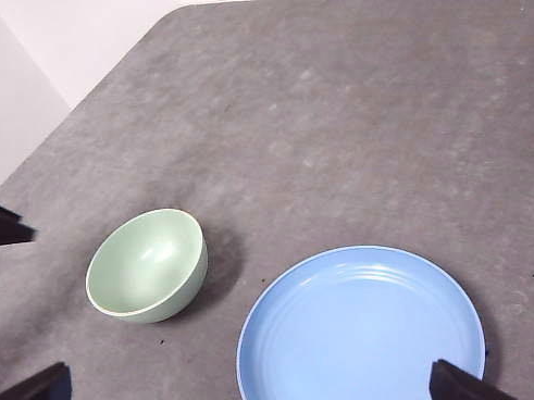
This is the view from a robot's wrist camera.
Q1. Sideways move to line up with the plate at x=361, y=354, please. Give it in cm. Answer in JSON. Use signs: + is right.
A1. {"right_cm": 9.4}

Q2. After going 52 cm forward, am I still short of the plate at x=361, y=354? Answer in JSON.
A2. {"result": false}

